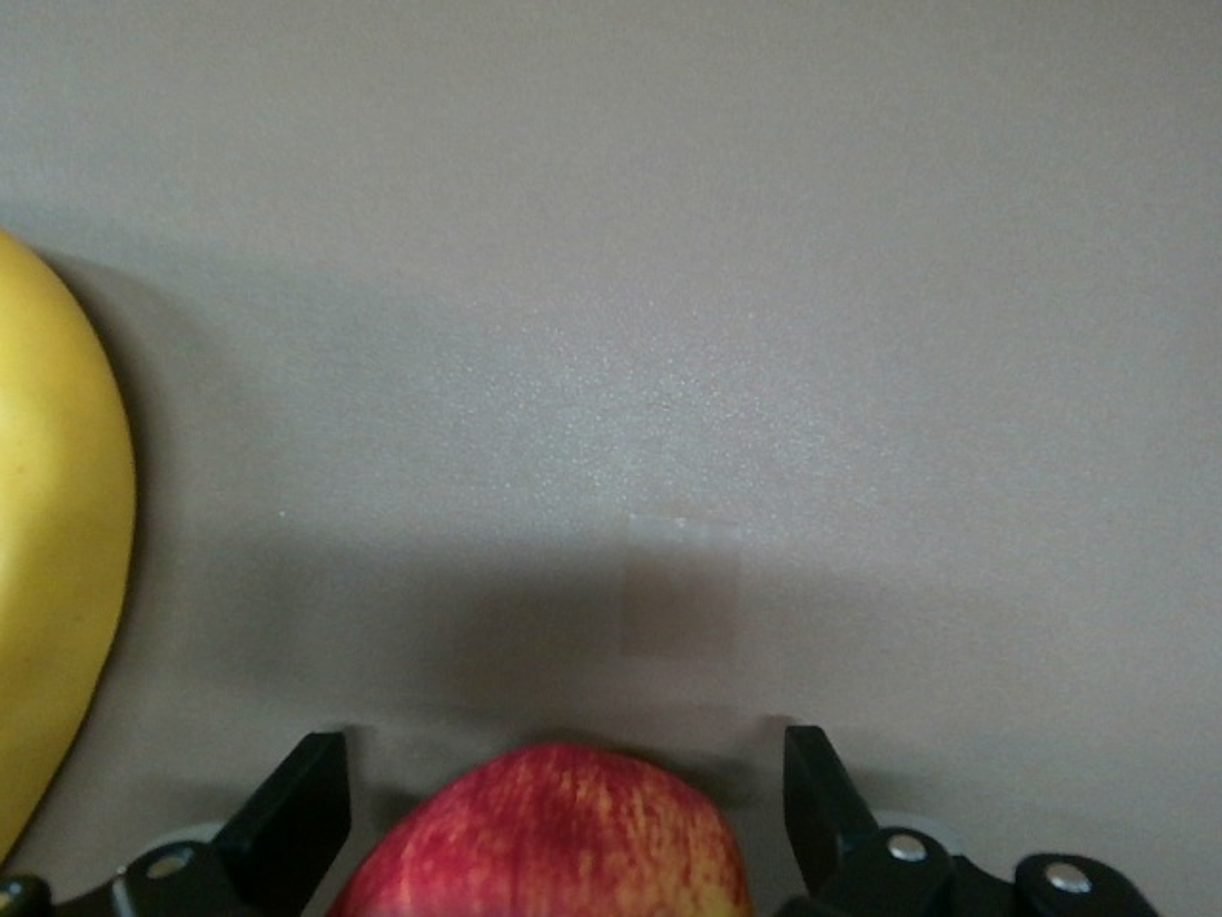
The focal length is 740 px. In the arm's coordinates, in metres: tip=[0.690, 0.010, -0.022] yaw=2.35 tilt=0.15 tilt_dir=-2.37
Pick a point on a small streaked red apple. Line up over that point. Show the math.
Small streaked red apple: pixel (550, 841)
Going straight down, the gripper lands at: (570, 746)
Offset right in the picture ~ 0.001 m
Offset up in the picture ~ 0.002 m
Picture right, in the arm's axes = (cos(yaw), sin(yaw)) = (cos(2.35), sin(2.35)) = (-0.703, 0.711)
Picture up, in the arm's axes = (-sin(yaw), cos(yaw)) = (-0.711, -0.703)
Move = offset right * picture right + offset up * picture up = 0.001 * (-0.703, 0.711) + 0.002 * (-0.711, -0.703) = (-0.002, -0.001) m
New position = tip + move = (0.690, 0.010) + (-0.002, -0.001) = (0.688, 0.009) m
Length of the move = sqrt((-0.002)**2 + (-0.001)**2) = 0.002 m
Lined up already (within 0.02 m)? 0.002 < 0.02, so yes
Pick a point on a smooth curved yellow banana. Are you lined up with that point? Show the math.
Smooth curved yellow banana: pixel (58, 554)
Going straight down, the gripper lands at: (570, 746)
Offset right in the picture ~ -0.088 m
Offset up in the picture ~ 0.046 m
Picture right, in the arm's axes = (cos(yaw), sin(yaw)) = (cos(2.35), sin(2.35)) = (-0.703, 0.711)
Picture up, in the arm's axes = (-sin(yaw), cos(yaw)) = (-0.711, -0.703)
Move = offset right * picture right + offset up * picture up = -0.088 * (-0.703, 0.711) + 0.046 * (-0.711, -0.703) = (0.029, -0.095) m
New position = tip + move = (0.690, 0.010) + (0.029, -0.095) = (0.719, -0.085) m
Length of the move = sqrt(0.029**2 + (-0.095)**2) = 0.099 m
Lined up (within 0.02 m)? 0.099 >= 0.02, so no
